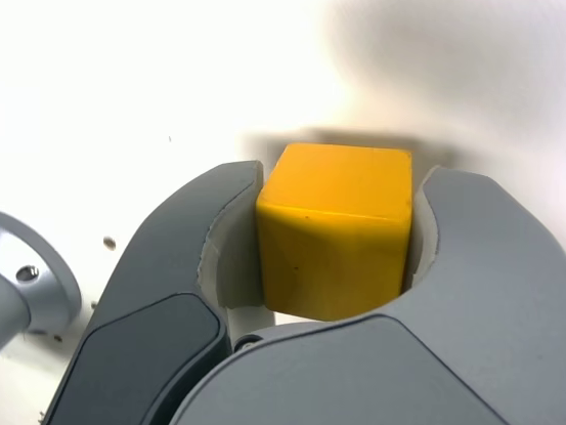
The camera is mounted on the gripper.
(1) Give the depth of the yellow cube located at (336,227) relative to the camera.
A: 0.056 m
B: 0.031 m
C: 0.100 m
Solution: C
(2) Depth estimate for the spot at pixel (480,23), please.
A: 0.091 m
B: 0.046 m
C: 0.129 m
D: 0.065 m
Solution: C
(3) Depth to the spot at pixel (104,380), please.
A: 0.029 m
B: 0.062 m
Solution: B
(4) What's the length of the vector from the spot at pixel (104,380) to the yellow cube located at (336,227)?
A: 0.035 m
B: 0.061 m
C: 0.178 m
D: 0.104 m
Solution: B
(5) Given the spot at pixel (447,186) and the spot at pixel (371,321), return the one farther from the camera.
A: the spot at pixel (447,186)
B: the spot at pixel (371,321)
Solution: A
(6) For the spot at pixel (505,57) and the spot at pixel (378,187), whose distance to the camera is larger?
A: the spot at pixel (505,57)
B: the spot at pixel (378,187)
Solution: A
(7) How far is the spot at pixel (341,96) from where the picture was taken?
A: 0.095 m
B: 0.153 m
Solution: B
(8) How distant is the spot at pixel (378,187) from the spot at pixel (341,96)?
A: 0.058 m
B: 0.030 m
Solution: A
